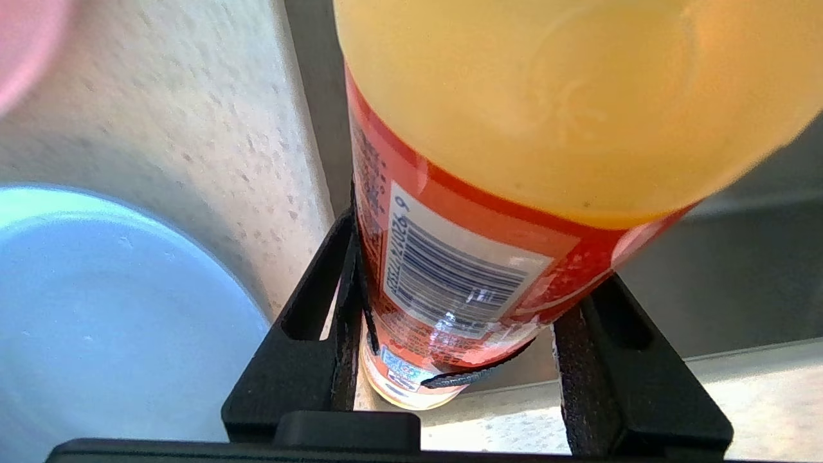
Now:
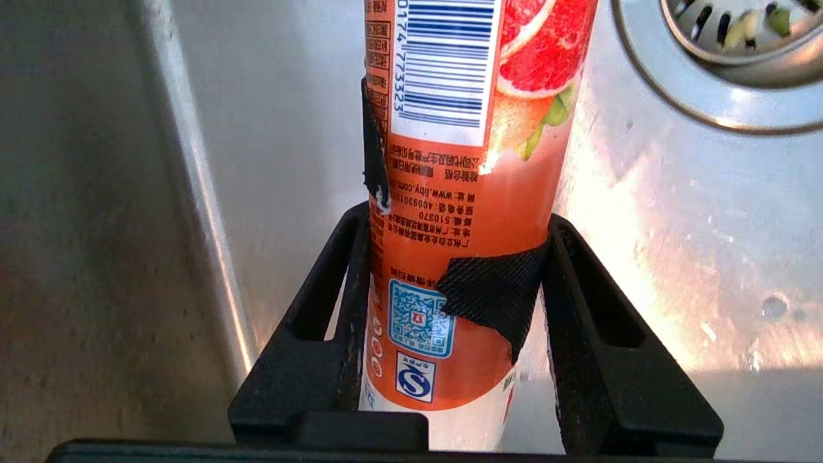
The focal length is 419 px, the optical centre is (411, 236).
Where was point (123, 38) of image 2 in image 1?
out of view
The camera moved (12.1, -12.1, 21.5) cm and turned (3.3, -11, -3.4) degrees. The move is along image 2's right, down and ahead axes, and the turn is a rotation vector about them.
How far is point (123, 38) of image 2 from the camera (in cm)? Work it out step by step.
Match in image 1: out of view, so can't triangulate
Depth by eye ≈ 18.1 cm
